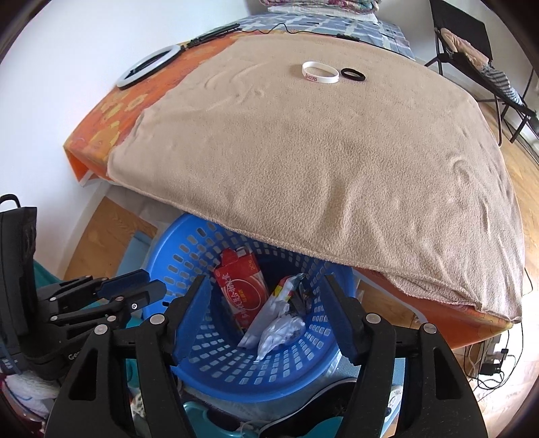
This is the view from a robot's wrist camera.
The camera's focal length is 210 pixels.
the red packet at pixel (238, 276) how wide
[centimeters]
7.9 cm
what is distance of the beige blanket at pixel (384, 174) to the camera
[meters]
0.179 m
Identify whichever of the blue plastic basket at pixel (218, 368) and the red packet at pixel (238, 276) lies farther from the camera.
The red packet
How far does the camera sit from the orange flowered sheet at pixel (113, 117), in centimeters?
35.2 cm
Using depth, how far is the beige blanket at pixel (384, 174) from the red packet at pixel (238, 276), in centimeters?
28.8 cm
